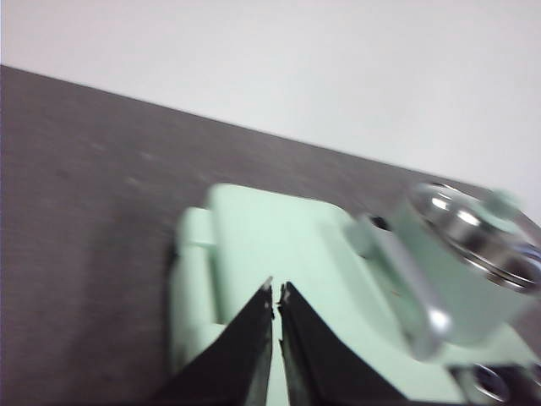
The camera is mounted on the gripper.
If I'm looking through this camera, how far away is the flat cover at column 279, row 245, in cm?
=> 33.2 centimetres.
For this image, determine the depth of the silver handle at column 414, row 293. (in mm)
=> 291 millimetres.
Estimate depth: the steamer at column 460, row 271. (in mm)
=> 330 millimetres.
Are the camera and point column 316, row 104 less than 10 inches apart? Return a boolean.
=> False
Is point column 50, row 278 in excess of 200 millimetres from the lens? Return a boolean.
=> True
